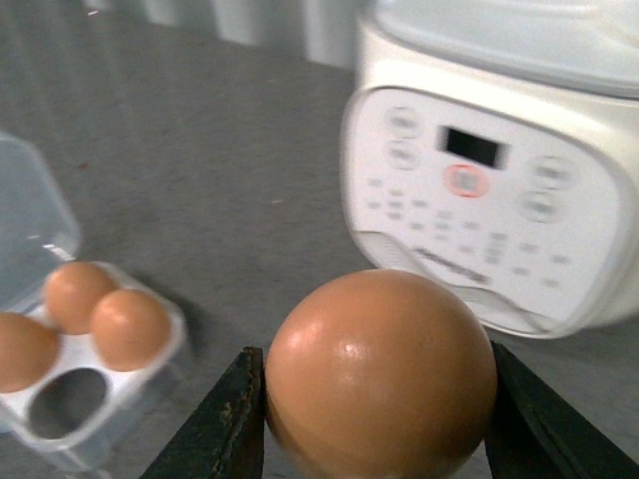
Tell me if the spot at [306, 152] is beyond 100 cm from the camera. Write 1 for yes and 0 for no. 0
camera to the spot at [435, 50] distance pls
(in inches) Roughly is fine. around 9 in
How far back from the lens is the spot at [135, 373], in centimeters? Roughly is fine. around 28 cm
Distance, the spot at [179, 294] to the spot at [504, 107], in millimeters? around 248 mm
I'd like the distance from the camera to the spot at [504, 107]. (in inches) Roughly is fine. around 8 in
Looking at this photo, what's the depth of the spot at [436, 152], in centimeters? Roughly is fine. around 24 cm
